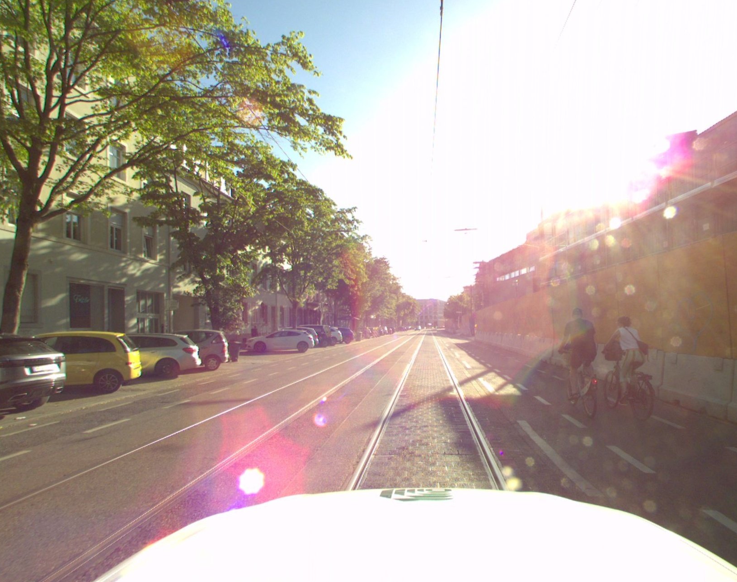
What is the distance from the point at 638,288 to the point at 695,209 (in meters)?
10.2

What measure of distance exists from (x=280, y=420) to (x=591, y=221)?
24.2m

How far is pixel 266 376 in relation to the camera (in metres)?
14.9

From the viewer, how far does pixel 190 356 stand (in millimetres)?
15694

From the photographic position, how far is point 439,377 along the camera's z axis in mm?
12403

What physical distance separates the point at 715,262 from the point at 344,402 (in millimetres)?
7114

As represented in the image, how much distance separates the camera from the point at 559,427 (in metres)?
6.32

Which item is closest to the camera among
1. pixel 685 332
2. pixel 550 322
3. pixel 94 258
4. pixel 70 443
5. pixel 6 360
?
pixel 70 443

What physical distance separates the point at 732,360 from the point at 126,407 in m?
11.6

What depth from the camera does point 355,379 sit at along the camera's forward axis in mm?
12597

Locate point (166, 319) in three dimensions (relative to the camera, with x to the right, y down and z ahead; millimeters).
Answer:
(-10815, 1630, 24960)

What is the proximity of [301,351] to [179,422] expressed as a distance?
2161 cm

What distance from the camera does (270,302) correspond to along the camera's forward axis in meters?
40.6

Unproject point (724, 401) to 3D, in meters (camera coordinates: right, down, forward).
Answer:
(5.84, 1.78, 6.53)

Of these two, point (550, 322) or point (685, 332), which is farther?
point (550, 322)

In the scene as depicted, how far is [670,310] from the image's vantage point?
831 centimetres

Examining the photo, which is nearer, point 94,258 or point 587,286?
point 587,286

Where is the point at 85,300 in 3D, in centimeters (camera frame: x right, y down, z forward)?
(-1355, 54, 2270)

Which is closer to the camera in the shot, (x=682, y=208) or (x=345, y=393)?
(x=345, y=393)

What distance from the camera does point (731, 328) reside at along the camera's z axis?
260 inches

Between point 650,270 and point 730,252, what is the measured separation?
249cm

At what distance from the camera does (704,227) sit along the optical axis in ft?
52.5

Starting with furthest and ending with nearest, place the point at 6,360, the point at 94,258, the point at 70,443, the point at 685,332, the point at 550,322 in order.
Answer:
the point at 94,258
the point at 550,322
the point at 6,360
the point at 685,332
the point at 70,443
